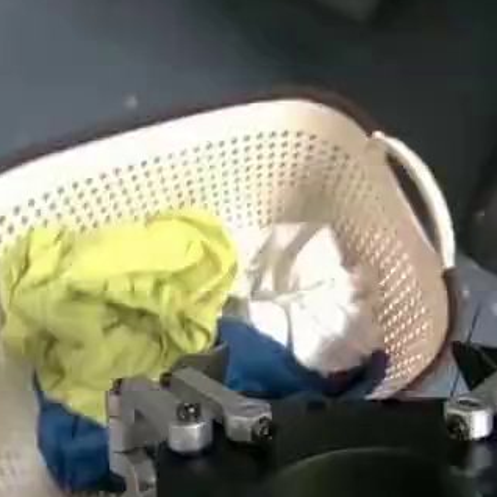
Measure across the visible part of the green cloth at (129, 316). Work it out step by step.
Physical size ≈ 19.9 cm
Edge pixels: (2, 333), (222, 305)
Size in pixels = sqrt((222 - 2)^2 + (333 - 305)^2) = 222 px
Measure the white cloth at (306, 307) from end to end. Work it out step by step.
Physical size ≈ 15.0 cm
Edge pixels: (306, 224), (306, 366)
Size in pixels = 366 - 224 = 142 px
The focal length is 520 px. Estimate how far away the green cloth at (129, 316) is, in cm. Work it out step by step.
Distance = focal length * physical size / size in pixels = 520 * 19.9 / 222 = 46.6 cm
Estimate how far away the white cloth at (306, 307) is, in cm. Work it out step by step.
Distance = focal length * physical size / size in pixels = 520 * 15.0 / 142 = 54.9 cm
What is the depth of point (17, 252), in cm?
48.0
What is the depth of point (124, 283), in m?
0.479
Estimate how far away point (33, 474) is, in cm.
41.8
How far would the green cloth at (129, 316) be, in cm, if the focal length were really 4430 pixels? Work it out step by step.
Distance = focal length * physical size / size in pixels = 4430 * 19.9 / 222 = 397.1 cm
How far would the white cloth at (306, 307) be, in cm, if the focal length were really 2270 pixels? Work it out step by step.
Distance = focal length * physical size / size in pixels = 2270 * 15.0 / 142 = 239.8 cm
